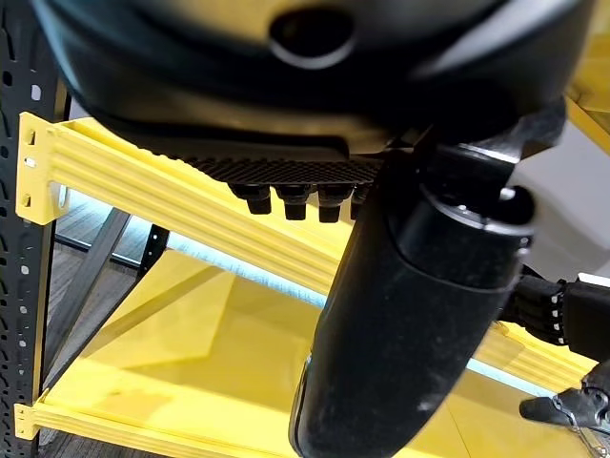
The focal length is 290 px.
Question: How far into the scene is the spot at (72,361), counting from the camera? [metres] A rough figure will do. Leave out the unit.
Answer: 0.46

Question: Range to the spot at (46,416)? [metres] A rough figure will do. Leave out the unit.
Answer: 0.39

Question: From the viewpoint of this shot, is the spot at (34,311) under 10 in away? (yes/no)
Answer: No.

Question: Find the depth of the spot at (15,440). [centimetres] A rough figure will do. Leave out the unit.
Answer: 41

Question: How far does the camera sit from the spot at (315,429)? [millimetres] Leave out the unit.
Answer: 83

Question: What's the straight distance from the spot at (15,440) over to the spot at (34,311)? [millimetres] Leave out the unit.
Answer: 262

